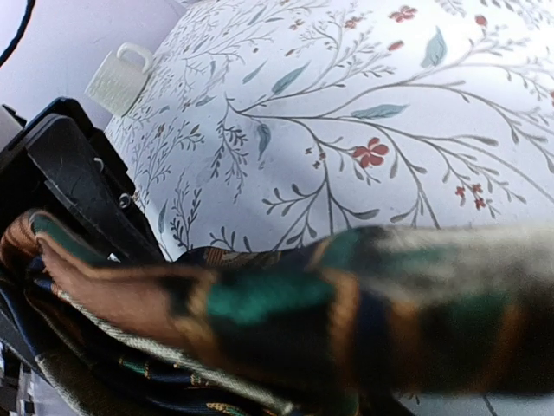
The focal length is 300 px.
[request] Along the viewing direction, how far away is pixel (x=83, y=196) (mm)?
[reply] 71 mm
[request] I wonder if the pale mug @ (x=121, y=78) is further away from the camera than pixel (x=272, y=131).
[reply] yes
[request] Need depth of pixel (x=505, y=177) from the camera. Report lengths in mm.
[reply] 81 mm
